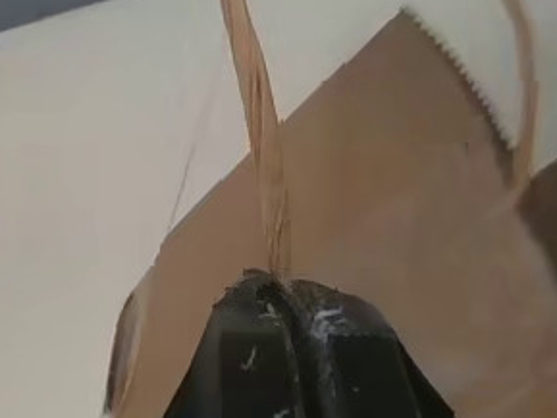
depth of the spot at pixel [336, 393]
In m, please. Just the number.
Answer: 0.068
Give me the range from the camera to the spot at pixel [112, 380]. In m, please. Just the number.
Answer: 0.319
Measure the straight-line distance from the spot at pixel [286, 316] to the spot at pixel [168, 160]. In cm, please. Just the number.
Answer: 36.4
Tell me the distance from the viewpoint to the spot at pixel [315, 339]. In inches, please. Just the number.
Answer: 2.9
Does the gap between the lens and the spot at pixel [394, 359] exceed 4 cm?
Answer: Yes
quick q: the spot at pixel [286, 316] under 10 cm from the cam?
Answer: Yes
